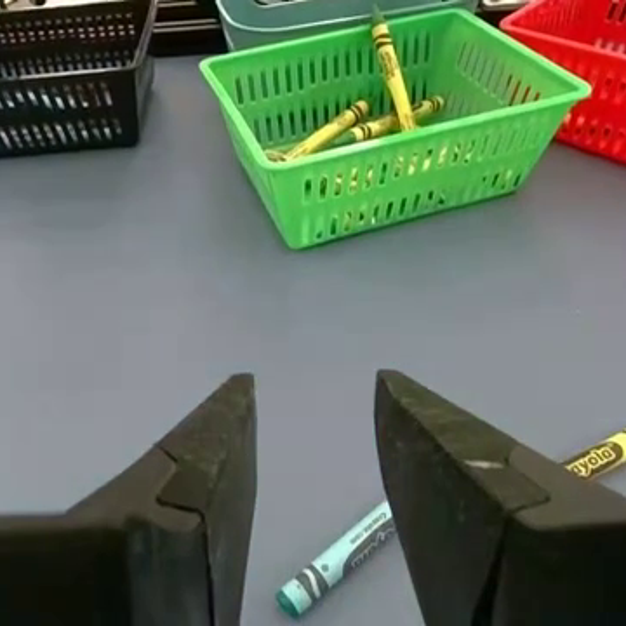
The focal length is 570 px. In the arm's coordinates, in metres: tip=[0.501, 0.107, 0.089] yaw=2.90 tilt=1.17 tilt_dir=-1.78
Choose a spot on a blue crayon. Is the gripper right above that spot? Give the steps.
Blue crayon: at (339, 560)
Where the gripper would land: (321, 576)
Error right in the image ≈ 0.005 m
Error up in the image ≈ 0.003 m
Image right, in the arm's axes = (cos(yaw), sin(yaw)) = (cos(2.90), sin(2.90)) = (-0.971, 0.239)
Image up, in the arm's axes = (-sin(yaw), cos(yaw)) = (-0.239, -0.971)
Move = error right × image right + error up × image up = 0.005 × (-0.971, 0.239) + 0.003 × (-0.239, -0.971) = (-0.006, -0.002) m
New position = tip + move = (0.501, 0.107) + (-0.006, -0.002) = (0.495, 0.105) m
Length of the move = √((-0.006)² + (-0.002)²) = 0.006 m
Lined up (within 0.02 m)? 0.006 < 0.02, so yes
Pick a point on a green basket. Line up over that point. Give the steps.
Green basket: at (402, 105)
Where the gripper would land: (321, 576)
Error right in the image ≈ 0.061 m
Error up in the image ≈ 0.224 m
Image right, in the arm's axes = (cos(yaw), sin(yaw)) = (cos(2.90), sin(2.90)) = (-0.971, 0.239)
Image up, in the arm's axes = (-sin(yaw), cos(yaw)) = (-0.239, -0.971)
Move = error right × image right + error up × image up = 0.061 × (-0.971, 0.239) + 0.224 × (-0.239, -0.971) = (-0.113, -0.203) m
New position = tip + move = (0.501, 0.107) + (-0.113, -0.203) = (0.388, -0.096) m
Length of the move = √((-0.113)² + (-0.203)²) = 0.232 m
Already lined up (within 0.02 m)? 0.232 ≥ 0.02, so no
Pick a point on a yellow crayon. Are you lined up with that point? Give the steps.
Yellow crayon: at (609, 454)
Where the gripper would land: (321, 576)
Error right in the image ≈ 0.096 m
Error up in the image ≈ 0.033 m
Image right, in the arm's axes = (cos(yaw), sin(yaw)) = (cos(2.90), sin(2.90)) = (-0.971, 0.239)
Image up, in the arm's axes = (-sin(yaw), cos(yaw)) = (-0.239, -0.971)
Move = error right × image right + error up × image up = 0.096 × (-0.971, 0.239) + 0.033 × (-0.239, -0.971) = (-0.101, -0.009) m
New position = tip + move = (0.501, 0.107) + (-0.101, -0.009) = (0.400, 0.098) m
Length of the move = √((-0.101)² + (-0.009)²) = 0.101 m
Lined up (within 0.02 m)? 0.101 ≥ 0.02, so no
